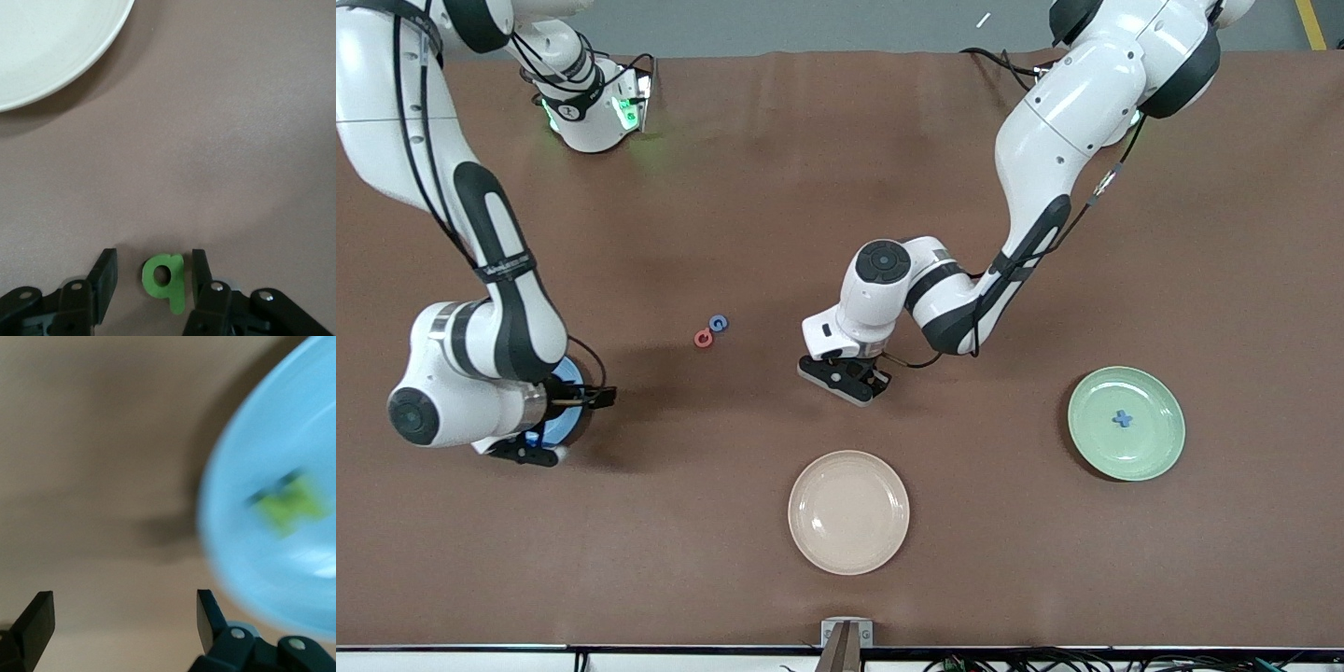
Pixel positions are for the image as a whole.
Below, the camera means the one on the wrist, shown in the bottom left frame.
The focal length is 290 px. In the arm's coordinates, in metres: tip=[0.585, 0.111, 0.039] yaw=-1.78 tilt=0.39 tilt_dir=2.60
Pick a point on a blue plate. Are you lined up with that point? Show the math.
Blue plate: at (322, 537)
Spot straight below the gripper: (135, 554)
Offset right in the picture ≈ 0.111 m
Offset up in the picture ≈ 0.029 m
Picture right, in the arm's axes = (cos(yaw), sin(yaw)) = (cos(-1.78), sin(-1.78)) = (-0.208, -0.978)
Picture up, in the arm's axes = (-sin(yaw), cos(yaw)) = (0.978, -0.208)
Move = offset right × picture right + offset up × picture up = 0.111 × (-0.208, -0.978) + 0.029 × (0.978, -0.208) = (0.005, -0.115) m
Goal = tip + move = (0.585, 0.111) + (0.005, -0.115) = (0.590, -0.004) m
Distance to move = √(0.005² + (-0.115)²) = 0.115 m
Lined up (within 0.02 m)? 0.115 ≥ 0.02, so no
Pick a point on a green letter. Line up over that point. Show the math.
Green letter: at (288, 505)
Spot straight below the gripper: (135, 554)
Offset right in the picture ≈ 0.088 m
Offset up in the picture ≈ 0.049 m
Picture right, in the arm's axes = (cos(yaw), sin(yaw)) = (cos(-1.78), sin(-1.78)) = (-0.208, -0.978)
Picture up, in the arm's axes = (-sin(yaw), cos(yaw)) = (0.978, -0.208)
Move = offset right × picture right + offset up × picture up = 0.088 × (-0.208, -0.978) + 0.049 × (0.978, -0.208) = (0.030, -0.096) m
Goal = tip + move = (0.585, 0.111) + (0.030, -0.096) = (0.615, 0.015) m
Distance to move = √(0.030² + (-0.096)²) = 0.101 m
Already lined up (within 0.02 m)? 0.101 ≥ 0.02, so no
